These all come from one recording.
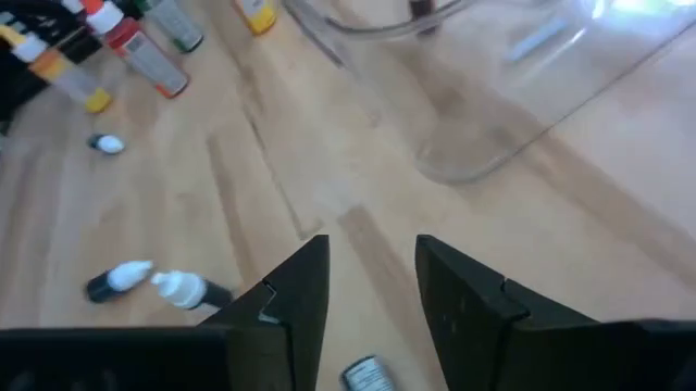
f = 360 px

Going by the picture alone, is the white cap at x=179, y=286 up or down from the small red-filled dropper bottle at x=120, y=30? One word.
Down.
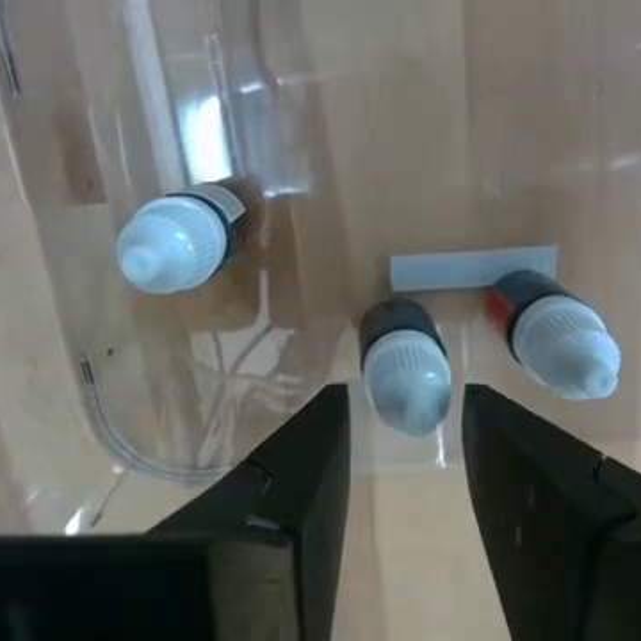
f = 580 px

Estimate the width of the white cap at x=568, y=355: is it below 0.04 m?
Yes.
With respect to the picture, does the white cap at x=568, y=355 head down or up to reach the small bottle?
Up.
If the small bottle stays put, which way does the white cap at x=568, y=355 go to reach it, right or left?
Left.
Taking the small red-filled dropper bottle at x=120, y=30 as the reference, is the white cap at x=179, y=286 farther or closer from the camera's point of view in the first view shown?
Closer.
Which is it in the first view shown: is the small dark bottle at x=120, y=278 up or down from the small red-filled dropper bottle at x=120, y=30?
Down.
